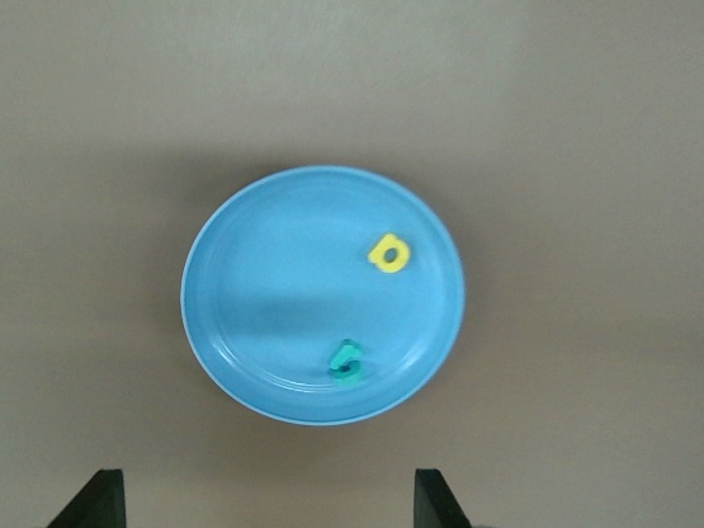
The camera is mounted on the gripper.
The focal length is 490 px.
Prompt: How far forward along the gripper's axis does the blue plate at (274, 290) sit relative to the gripper's fingertips? A rough figure will do.
Response: Approximately 20 centimetres.

Prompt: Sighting down the gripper, is the blue plate at (274, 290) within 2.5 centimetres of that line?
Response: No.

